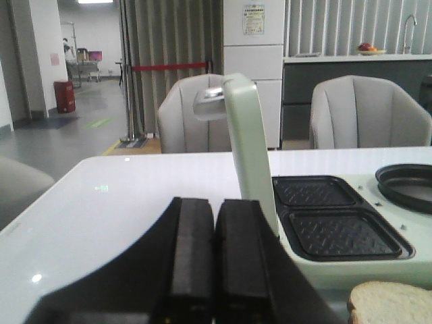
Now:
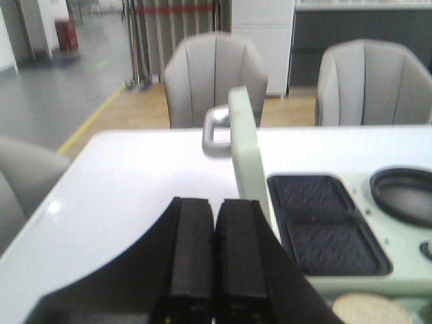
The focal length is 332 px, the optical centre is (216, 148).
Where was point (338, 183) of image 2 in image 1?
[342, 182]
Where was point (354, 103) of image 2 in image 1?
[349, 135]
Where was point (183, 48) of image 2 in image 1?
[177, 86]
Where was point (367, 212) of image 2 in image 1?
[377, 204]
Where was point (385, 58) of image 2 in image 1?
[374, 90]
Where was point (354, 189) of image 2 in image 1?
[359, 186]
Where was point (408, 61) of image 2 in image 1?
[398, 91]
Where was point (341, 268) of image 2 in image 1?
[355, 254]
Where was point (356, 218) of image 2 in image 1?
[365, 209]
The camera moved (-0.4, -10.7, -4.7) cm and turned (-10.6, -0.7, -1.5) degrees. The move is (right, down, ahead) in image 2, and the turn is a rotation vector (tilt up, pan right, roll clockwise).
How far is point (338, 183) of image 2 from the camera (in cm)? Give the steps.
Match in image 1: (342, 182)
Lens distortion: small
Without the rotation = (342, 182) rotated by (10.6, 0.7, 1.5) degrees = (346, 124)
Disparity in y = 124 - 183 = -59 px
Pixels from centre = 124 - 148 = -24 px
Depth = (focal length * move down - pixels from centre * move ahead) / disparity = (332 * (-10.7) - (-24) * (-4.7)) / (-59) = (-3552.4 - 112.8) / (-59) = -3665.2 / (-59) = 62.1 cm
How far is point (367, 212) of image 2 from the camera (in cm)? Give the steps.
Match in image 1: (377, 204)
Lens distortion: small
Without the rotation = (377, 204) rotated by (10.6, 0.7, 1.5) degrees = (379, 146)
Disparity in y = 146 - 212 = -66 px
Pixels from centre = 146 - 148 = -2 px
Depth = (focal length * move down - pixels from centre * move ahead) / disparity = (332 * (-10.7) - (-2) * (-4.7)) / (-66) = (-3552.4 - 9.4) / (-66) = -3561.8 / (-66) = 54.0 cm
